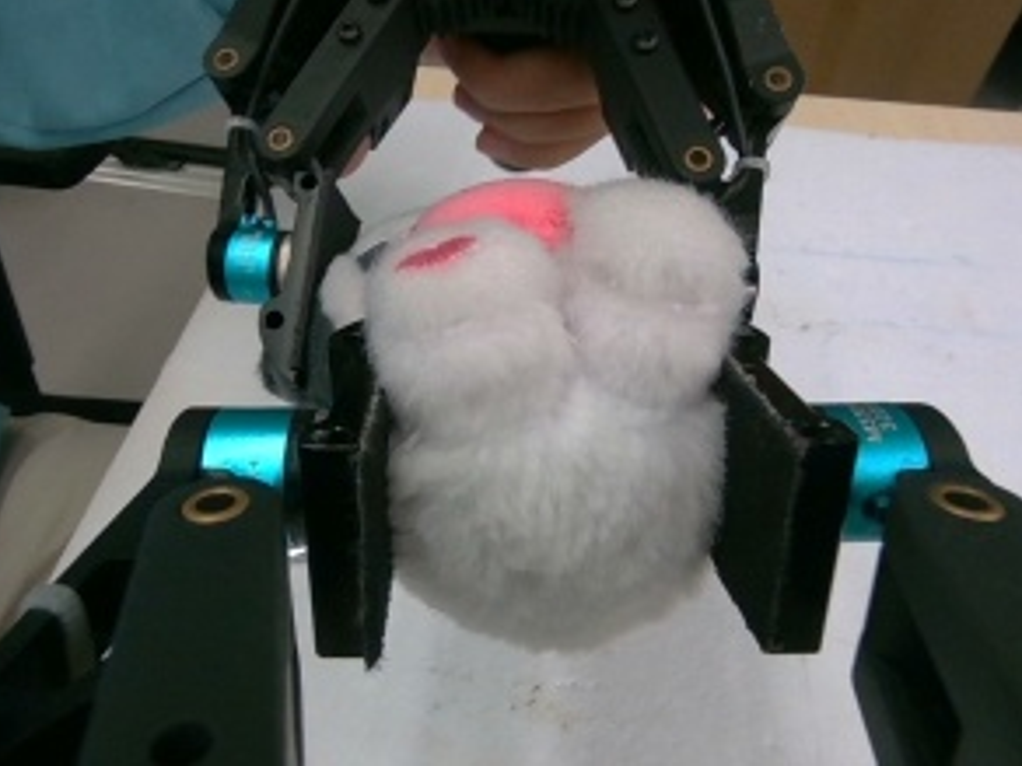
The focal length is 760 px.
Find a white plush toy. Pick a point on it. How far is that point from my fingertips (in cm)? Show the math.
Where the fingertips would meet: at (523, 389), depth: about 11.2 cm
White plush toy: at (551, 302), depth: about 9.7 cm
Ahead = object depth - fingertip depth = 9.7 - 11.2 = -1.5 cm
Right of the fingertips: about 0.2 cm
Down from the fingertips: about -1.2 cm
Distance = sqrt(ahead^2 + right^2 + down^2) = sqrt((-1.5)^2 + 0.2^2 + (-1.2)^2) = 1.9 cm
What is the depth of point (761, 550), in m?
0.08
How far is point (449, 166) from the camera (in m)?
0.46
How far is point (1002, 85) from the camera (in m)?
1.86
